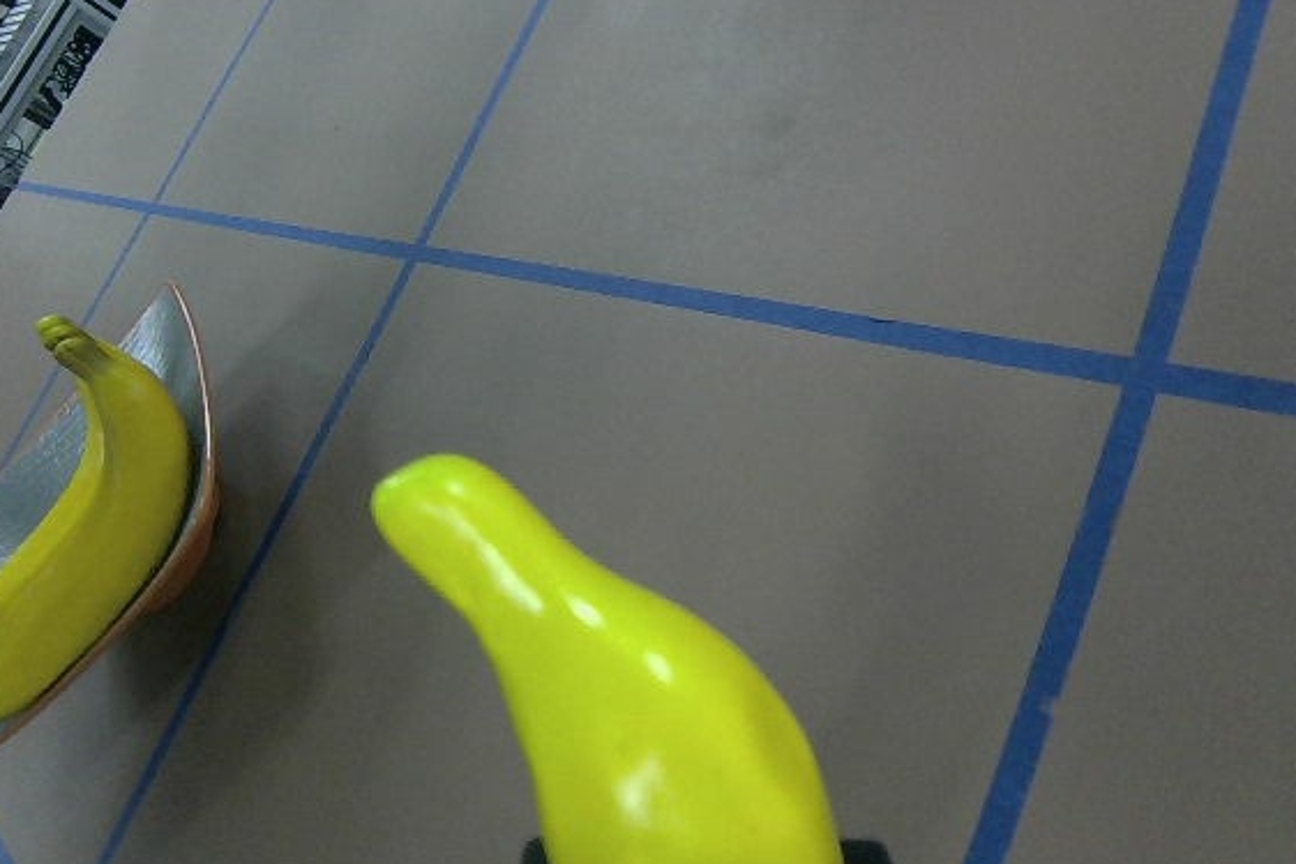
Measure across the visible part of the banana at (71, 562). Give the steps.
Physical size ≈ 18.0 cm
Endpoints: (34, 701), (128, 354)
Size in pixels = √((128 − 34)² + (701 − 354)²) = 360 px
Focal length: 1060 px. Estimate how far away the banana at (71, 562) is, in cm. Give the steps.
Distance = focal length × physical size ÷ size in pixels = 1060 × 18.0 ÷ 360 = 53.0 cm
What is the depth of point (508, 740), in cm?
41.1
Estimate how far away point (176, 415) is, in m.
0.563
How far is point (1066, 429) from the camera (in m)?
0.331
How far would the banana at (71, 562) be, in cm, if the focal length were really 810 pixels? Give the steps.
Distance = focal length × physical size ÷ size in pixels = 810 × 18.0 ÷ 360 = 40.5 cm
